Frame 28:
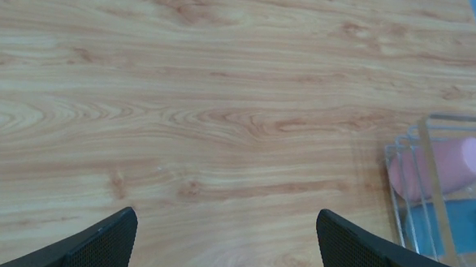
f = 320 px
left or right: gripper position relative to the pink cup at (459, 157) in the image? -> left
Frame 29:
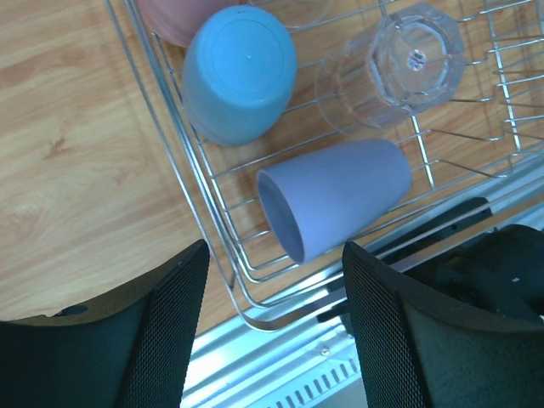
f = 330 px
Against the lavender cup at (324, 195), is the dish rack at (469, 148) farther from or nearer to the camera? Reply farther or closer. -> farther
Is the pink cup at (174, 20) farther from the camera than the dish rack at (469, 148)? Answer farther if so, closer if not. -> closer
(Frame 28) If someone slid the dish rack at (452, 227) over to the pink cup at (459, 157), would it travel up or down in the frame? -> up
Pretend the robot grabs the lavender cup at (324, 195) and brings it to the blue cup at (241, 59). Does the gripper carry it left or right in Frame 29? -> left
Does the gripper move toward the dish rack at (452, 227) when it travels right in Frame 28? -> yep
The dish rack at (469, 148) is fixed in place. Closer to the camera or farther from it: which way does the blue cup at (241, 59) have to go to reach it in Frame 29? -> farther
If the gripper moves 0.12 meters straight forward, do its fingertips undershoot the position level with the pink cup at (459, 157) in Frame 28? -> yep
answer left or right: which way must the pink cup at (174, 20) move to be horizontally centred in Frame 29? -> right
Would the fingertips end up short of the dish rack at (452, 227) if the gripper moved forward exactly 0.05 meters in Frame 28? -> yep
